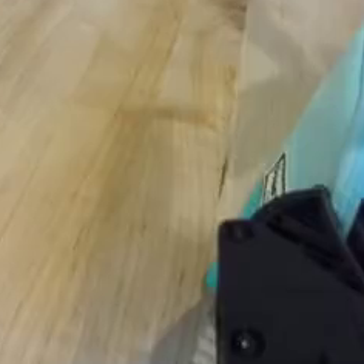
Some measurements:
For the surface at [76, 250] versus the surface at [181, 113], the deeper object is the surface at [181, 113].
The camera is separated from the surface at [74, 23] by 37 cm.
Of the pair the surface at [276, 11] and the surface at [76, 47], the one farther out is the surface at [276, 11].
